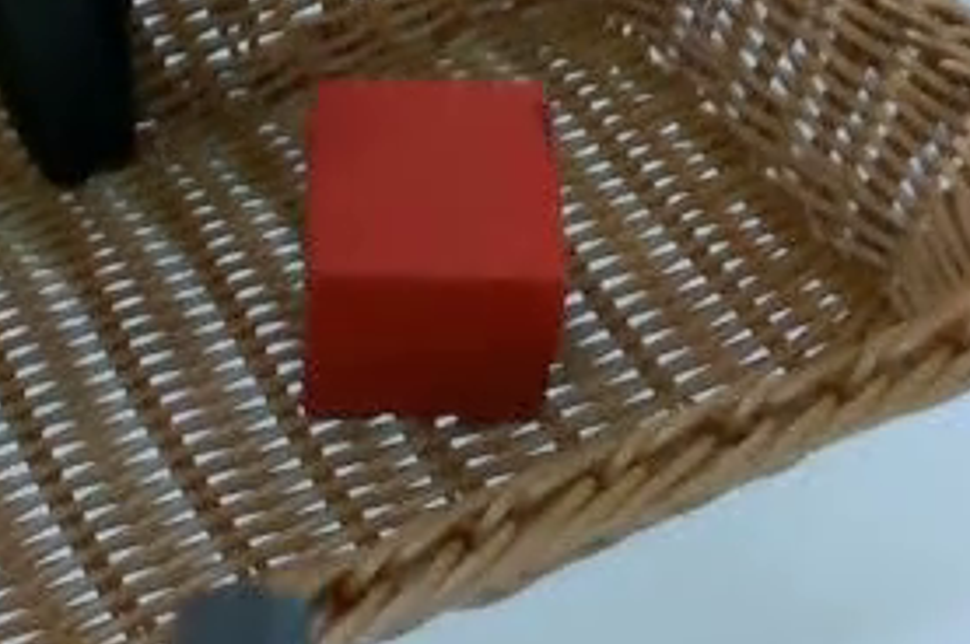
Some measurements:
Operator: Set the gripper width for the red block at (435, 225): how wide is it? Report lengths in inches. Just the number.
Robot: 1.9
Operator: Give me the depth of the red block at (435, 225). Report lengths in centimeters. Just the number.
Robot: 41.8
